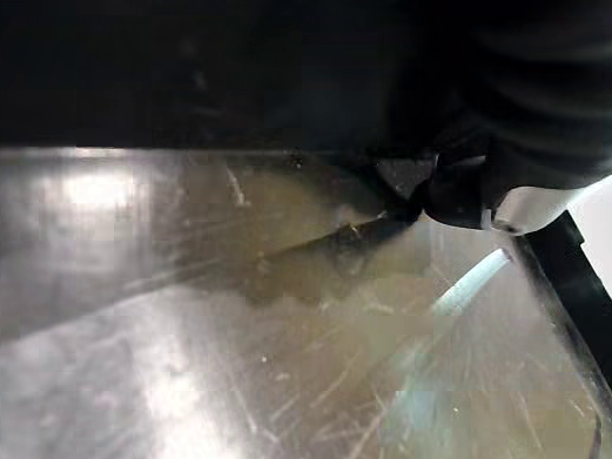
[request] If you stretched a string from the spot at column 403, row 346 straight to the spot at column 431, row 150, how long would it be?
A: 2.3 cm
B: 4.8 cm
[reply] B
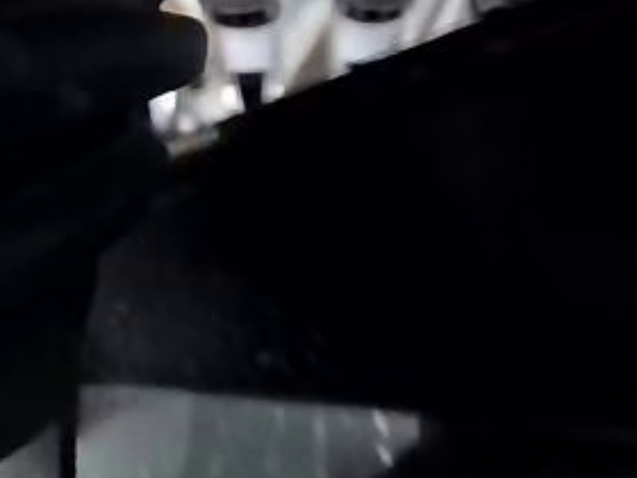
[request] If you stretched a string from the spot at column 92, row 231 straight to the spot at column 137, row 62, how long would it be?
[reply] 1.7 cm
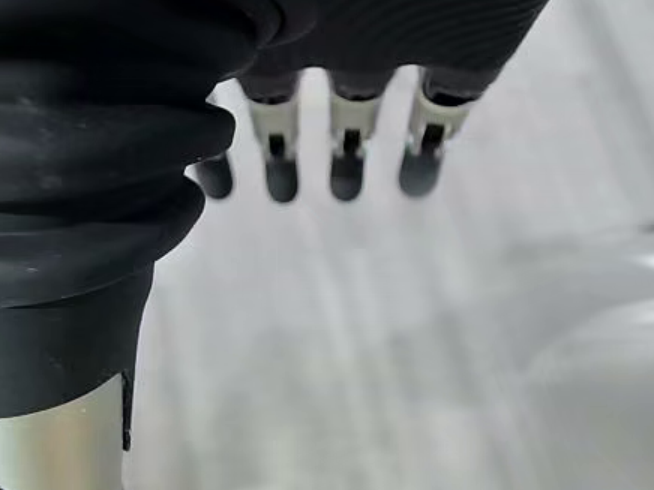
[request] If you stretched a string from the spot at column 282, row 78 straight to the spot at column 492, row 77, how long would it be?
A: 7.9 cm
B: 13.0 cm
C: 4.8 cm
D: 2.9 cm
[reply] C
